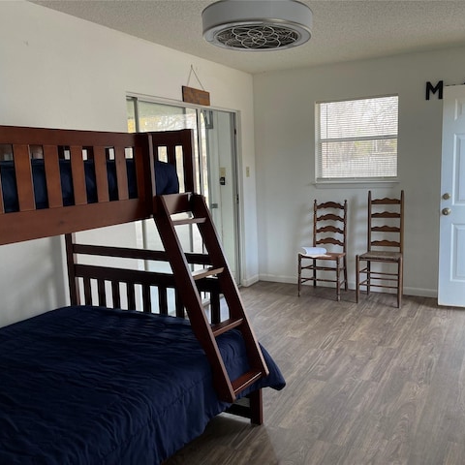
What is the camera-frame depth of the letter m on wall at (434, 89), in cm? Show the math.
Opposite edges: (427, 81), (427, 100)
True span across the view ≈ 17.8 cm
Span in the image = 100 - 81 = 19 px
Focal length ≈ 470 px
Depth = focal length × true span / span in the image = 470 × 17.8 / 19 = 440.3 cm
